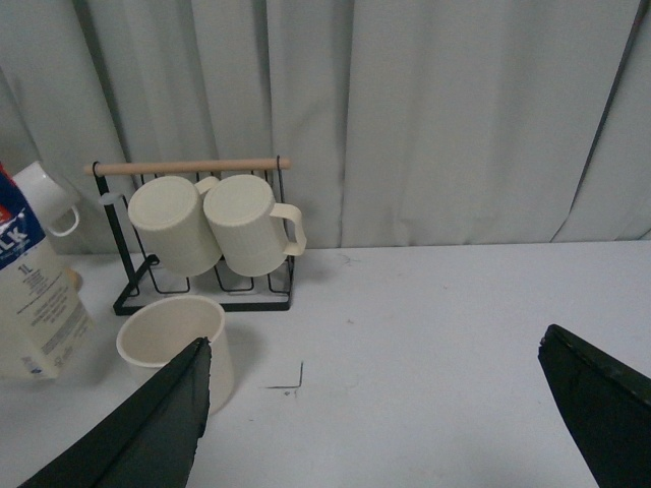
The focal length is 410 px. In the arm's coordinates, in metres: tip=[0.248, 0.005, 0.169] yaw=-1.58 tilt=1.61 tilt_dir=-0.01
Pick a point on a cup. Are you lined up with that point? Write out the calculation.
Cup: at (245, 216)
Spot straight below the gripper: below the image
Gap right in the image ≈ -0.093 m
Gap up in the image ≈ 0.309 m
Image right, in the arm's axes = (cos(yaw), sin(yaw)) = (cos(-1.58), sin(-1.58)) = (-0.009, -1.000)
Image up, in the arm's axes = (-sin(yaw), cos(yaw)) = (1.000, -0.009)
Move = gap right × image right + gap up × image up = -0.093 × (-0.009, -1.000) + 0.309 × (1.000, -0.009) = (0.310, 0.090) m
Goal = tip + move = (0.248, 0.005) + (0.310, 0.090) = (0.558, 0.095) m
Length of the move = √(0.310² + 0.090²) = 0.323 m
Lined up (within 0.02 m)? 0.323 ≥ 0.02, so no
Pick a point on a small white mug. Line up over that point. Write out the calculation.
Small white mug: at (166, 214)
Spot straight below the gripper: below the image
Gap right in the image ≈ -0.176 m
Gap up in the image ≈ 0.310 m
Image right, in the arm's axes = (cos(yaw), sin(yaw)) = (cos(-1.58), sin(-1.58)) = (-0.009, -1.000)
Image up, in the arm's axes = (-sin(yaw), cos(yaw)) = (1.000, -0.009)
Move = gap right × image right + gap up × image up = -0.176 × (-0.009, -1.000) + 0.310 × (1.000, -0.009) = (0.312, 0.173) m
Goal = tip + move = (0.248, 0.005) + (0.312, 0.173) = (0.560, 0.178) m
Length of the move = √(0.312² + 0.173²) = 0.357 m
Lined up before the move (within 0.02 m)? 0.357 ≥ 0.02, so no
